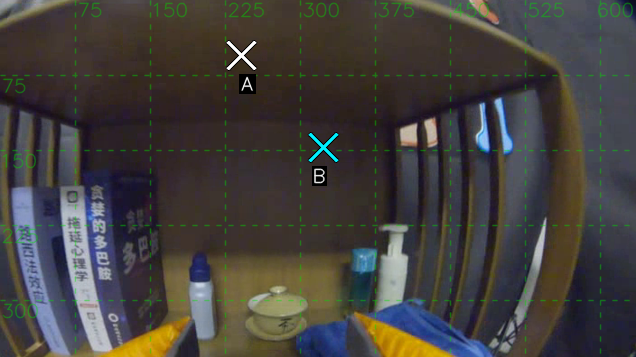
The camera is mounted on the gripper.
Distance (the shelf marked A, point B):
28 centimetres.
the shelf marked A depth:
23 centimetres.
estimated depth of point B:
49 centimetres.
